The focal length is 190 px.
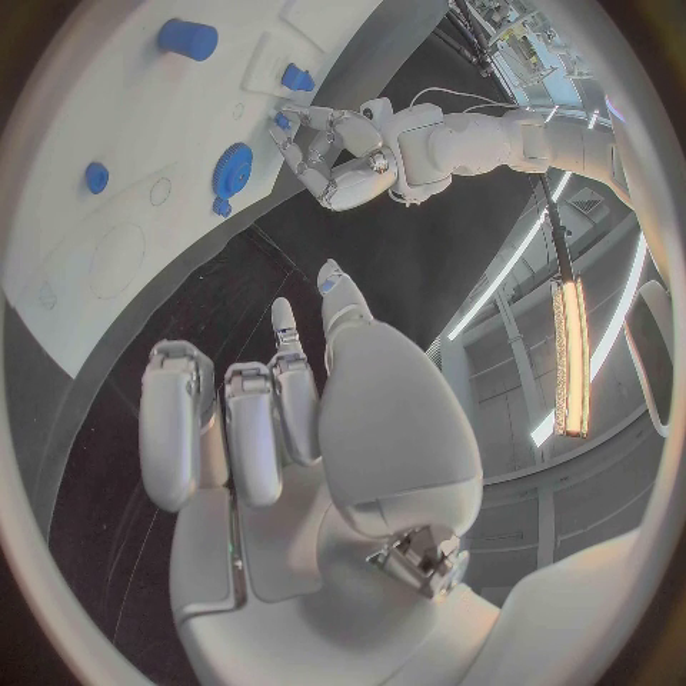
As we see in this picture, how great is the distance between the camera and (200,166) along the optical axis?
0.458 ft

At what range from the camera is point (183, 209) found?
15.6 cm

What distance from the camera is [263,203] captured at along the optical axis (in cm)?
34.5

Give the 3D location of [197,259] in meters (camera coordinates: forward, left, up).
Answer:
(0.246, 0.214, 0.104)

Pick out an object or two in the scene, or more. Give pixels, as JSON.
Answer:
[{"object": "bright strip light", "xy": [570, 359]}]

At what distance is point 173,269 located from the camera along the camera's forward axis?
202 mm

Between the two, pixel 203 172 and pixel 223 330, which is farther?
pixel 223 330

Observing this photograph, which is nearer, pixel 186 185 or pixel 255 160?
pixel 186 185

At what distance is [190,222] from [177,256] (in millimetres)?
46

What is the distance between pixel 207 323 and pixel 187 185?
1.841ft

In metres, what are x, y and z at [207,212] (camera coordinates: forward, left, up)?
(0.201, 0.169, 0.138)

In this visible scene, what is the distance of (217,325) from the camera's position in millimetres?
636

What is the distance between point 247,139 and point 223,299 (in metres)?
0.594

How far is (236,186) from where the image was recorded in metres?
0.196

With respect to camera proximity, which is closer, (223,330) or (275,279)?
(223,330)

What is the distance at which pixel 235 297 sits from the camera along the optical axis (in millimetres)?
700

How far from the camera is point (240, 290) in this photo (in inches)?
28.37

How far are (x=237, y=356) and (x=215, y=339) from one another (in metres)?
0.099
